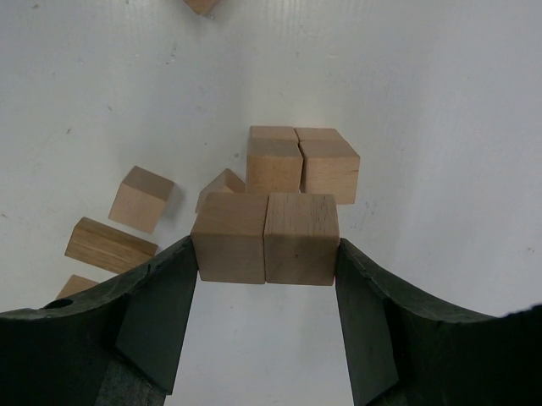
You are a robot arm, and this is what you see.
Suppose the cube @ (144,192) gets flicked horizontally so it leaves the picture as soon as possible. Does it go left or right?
left
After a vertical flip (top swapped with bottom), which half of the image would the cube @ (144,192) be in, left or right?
left
